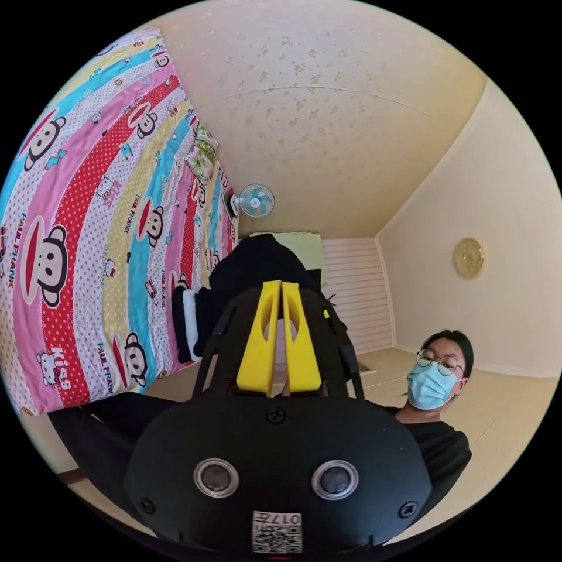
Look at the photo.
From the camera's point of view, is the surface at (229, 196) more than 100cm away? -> yes
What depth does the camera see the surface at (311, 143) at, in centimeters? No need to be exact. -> 110
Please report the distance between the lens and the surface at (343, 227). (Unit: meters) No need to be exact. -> 2.54
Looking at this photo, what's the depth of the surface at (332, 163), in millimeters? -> 1312
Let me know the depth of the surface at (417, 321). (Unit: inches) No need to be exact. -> 78
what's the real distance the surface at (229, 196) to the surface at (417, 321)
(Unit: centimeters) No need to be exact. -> 302
